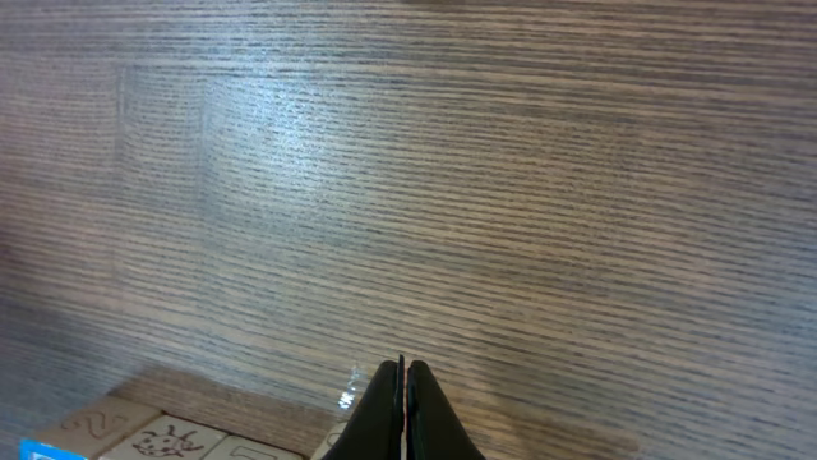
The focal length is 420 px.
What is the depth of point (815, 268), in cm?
10.5
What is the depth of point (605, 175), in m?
0.114
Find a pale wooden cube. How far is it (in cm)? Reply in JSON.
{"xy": [174, 438], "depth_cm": 14.6}
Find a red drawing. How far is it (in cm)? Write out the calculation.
Pixel: (92, 419)
Edge pixels: (66, 419), (119, 429)
Span in the image = √((119 − 66)² + (429 − 419)²) = 54 px
Physical span ≈ 2.0 cm
Distance from the camera = focal length × physical span / span in the image = 420 × 2.0 / 54 = 15.6 cm
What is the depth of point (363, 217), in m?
0.133
